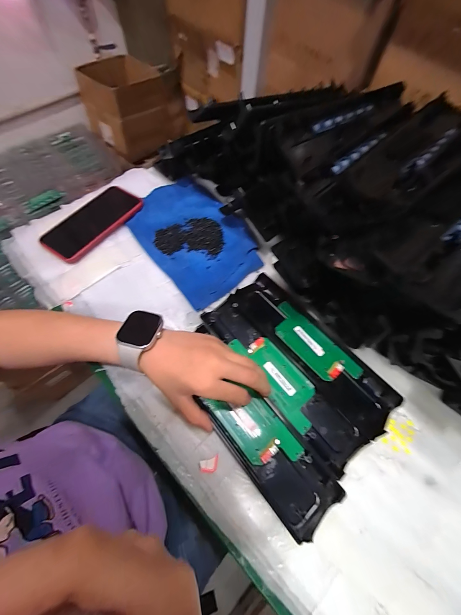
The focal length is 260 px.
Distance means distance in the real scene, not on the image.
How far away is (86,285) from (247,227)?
0.894 feet

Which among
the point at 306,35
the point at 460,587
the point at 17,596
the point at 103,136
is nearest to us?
the point at 17,596

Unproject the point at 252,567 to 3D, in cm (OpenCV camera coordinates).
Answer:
(2.2, 25.7, 25.9)

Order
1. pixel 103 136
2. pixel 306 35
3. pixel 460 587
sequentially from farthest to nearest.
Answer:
pixel 103 136 → pixel 306 35 → pixel 460 587

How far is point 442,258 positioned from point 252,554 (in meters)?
0.337

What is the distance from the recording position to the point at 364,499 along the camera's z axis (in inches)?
11.15

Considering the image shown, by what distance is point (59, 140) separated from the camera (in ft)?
4.491

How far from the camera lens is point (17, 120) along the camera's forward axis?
123.6cm

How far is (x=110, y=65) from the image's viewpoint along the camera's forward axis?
51.56 inches

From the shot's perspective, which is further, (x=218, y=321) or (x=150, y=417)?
(x=218, y=321)

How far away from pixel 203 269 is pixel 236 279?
56mm

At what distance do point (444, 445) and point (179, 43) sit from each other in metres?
2.011

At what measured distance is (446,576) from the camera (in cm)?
25.7

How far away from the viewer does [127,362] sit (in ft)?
0.913

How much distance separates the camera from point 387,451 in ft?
0.995

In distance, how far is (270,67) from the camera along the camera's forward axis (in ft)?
3.524

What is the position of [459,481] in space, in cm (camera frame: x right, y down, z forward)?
(26.4, 20.0, 29.4)

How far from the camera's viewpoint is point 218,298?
1.266ft

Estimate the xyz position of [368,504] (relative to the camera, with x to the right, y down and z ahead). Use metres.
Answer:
(0.151, 0.215, 0.282)

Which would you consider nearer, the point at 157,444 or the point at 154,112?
the point at 157,444

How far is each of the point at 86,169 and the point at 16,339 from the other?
1341mm

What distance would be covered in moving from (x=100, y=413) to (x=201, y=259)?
0.324 m

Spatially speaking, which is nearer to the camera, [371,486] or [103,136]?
[371,486]
